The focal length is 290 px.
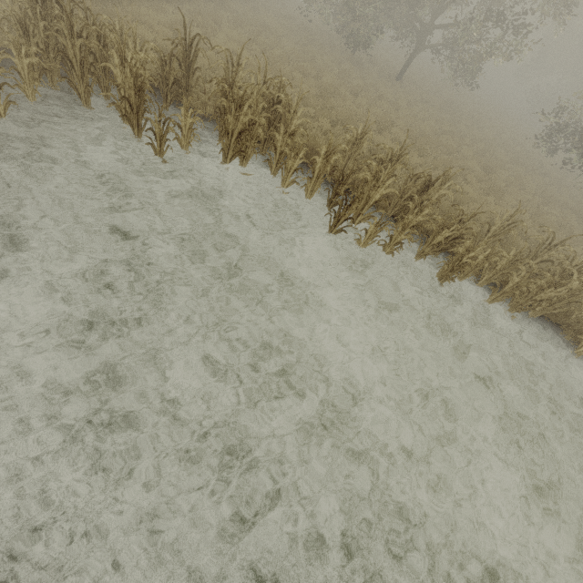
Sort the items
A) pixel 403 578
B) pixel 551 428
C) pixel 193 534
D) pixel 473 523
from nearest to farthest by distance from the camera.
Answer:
pixel 193 534, pixel 403 578, pixel 473 523, pixel 551 428

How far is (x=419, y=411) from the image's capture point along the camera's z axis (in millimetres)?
5141

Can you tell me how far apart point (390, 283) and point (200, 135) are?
628 centimetres

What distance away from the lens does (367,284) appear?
21.8 ft

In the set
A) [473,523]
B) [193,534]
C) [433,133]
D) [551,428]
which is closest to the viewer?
[193,534]

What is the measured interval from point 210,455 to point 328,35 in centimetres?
3000

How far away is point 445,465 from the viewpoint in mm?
4707

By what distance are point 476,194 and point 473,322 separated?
6316mm

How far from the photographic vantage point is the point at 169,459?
3441mm

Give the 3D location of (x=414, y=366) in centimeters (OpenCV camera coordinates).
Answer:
(240, 147, 570)

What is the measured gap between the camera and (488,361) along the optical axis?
647 cm

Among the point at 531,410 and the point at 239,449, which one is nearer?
the point at 239,449

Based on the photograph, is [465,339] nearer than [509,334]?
Yes

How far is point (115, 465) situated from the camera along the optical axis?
322 centimetres

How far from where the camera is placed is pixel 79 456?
3145 millimetres

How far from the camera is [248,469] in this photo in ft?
12.1

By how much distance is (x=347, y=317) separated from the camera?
19.2 ft

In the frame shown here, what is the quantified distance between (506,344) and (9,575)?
8.87 metres

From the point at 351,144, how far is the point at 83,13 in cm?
888

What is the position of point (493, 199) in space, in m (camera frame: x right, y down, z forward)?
(8.02, -3.64, 11.59)

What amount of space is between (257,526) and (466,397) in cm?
451

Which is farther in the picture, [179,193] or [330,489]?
[179,193]
